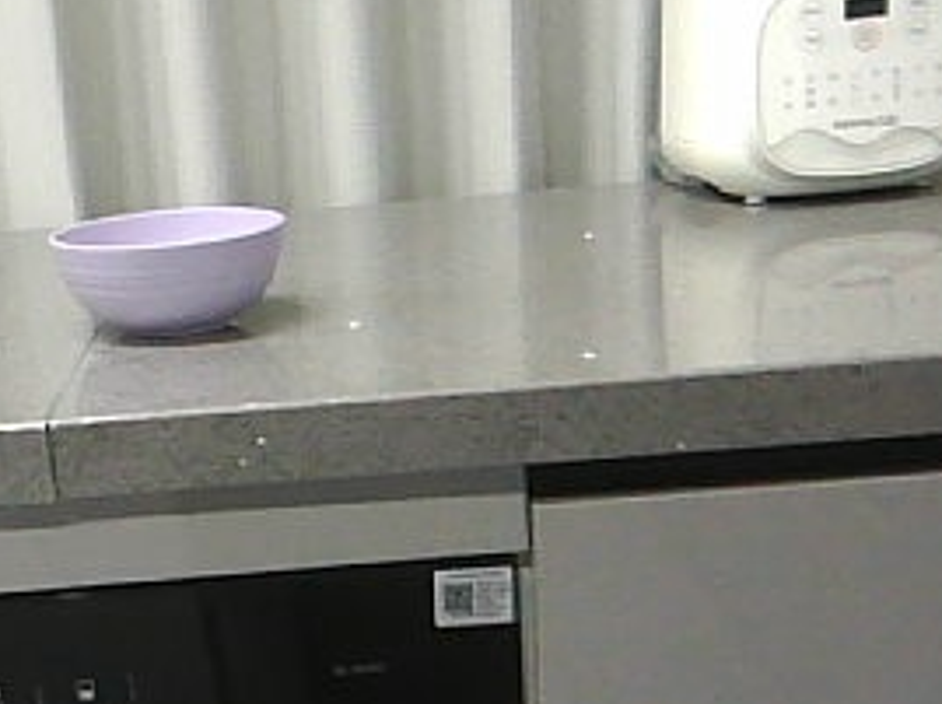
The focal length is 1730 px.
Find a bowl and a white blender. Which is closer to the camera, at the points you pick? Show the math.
Bowl: at (162, 271), depth ~ 94.1 cm
White blender: at (817, 36), depth ~ 119.6 cm
Comparison: 94.1 < 119.6
Closer to the camera: bowl
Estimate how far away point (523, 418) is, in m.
0.815
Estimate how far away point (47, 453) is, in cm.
80.6
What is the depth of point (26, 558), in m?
0.837
